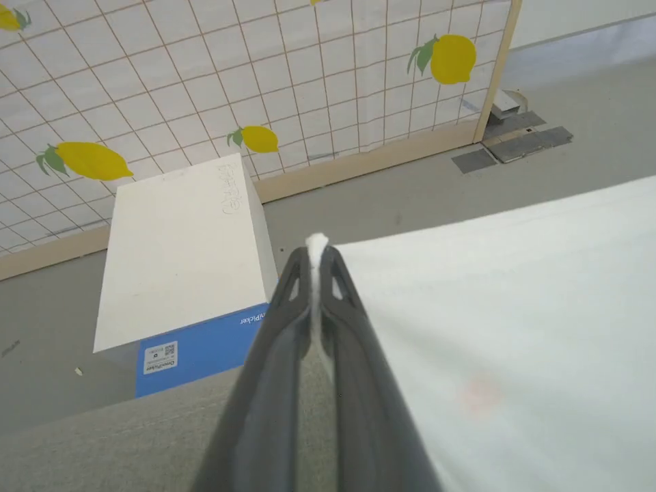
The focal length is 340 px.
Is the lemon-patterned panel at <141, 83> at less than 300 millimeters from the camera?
no
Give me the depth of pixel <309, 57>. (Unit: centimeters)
around 47 centimeters
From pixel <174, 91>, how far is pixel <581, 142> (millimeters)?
around 760 millimeters
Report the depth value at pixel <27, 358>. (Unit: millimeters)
around 552 millimeters
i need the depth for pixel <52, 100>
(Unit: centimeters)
around 41 centimeters
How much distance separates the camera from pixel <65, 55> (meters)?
around 0.37 meters
